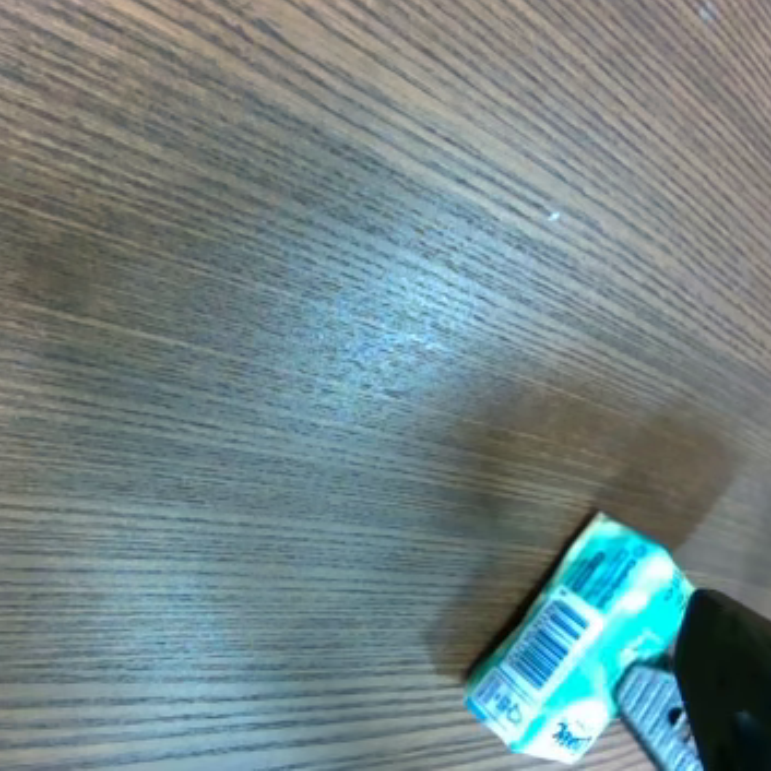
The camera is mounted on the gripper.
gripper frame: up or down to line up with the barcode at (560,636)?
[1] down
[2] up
[1] down
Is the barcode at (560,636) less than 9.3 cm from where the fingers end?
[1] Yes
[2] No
[2] No
